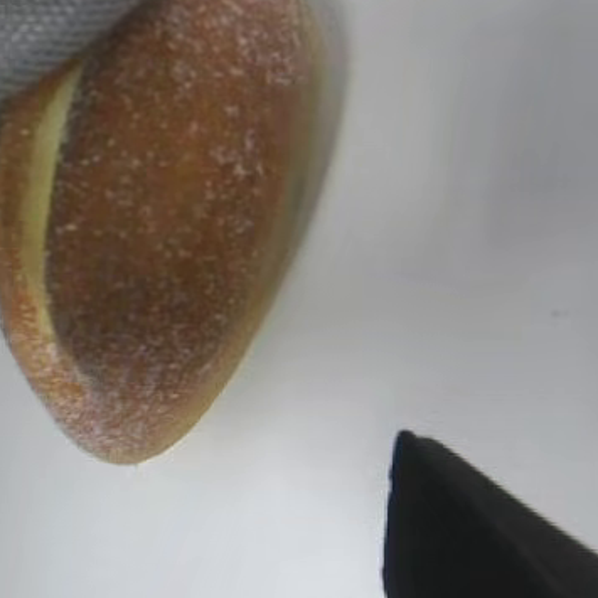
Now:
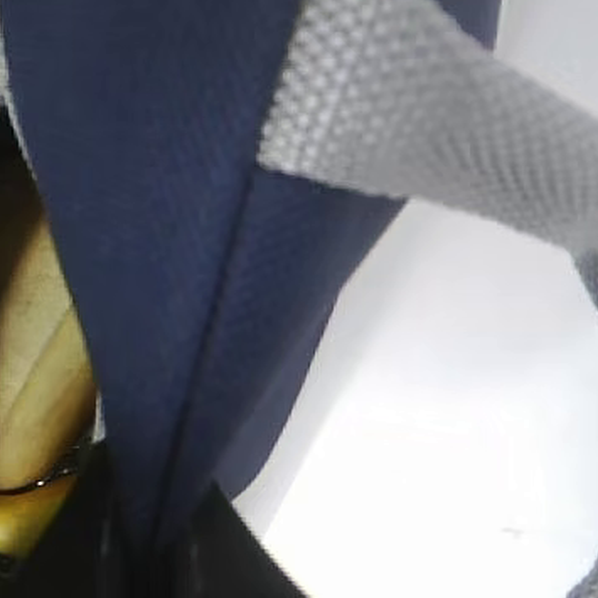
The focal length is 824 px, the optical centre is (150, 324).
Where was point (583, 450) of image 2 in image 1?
out of view
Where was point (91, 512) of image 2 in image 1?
on the gripper
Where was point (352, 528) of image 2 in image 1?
[419, 377]
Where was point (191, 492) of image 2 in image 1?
on the gripper
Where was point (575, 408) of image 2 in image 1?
out of view
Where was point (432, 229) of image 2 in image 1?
out of view
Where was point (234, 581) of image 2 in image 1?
on the gripper
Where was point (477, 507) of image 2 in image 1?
out of view
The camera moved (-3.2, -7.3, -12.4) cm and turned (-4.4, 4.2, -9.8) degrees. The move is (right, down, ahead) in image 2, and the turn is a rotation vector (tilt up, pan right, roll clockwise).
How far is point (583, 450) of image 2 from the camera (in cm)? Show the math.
Match in image 1: out of view, so can't triangulate
Depth ≈ 29.8 cm
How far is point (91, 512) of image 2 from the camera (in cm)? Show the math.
Match in image 1: it moves with the camera, so can't triangulate
Depth ≈ 9.5 cm
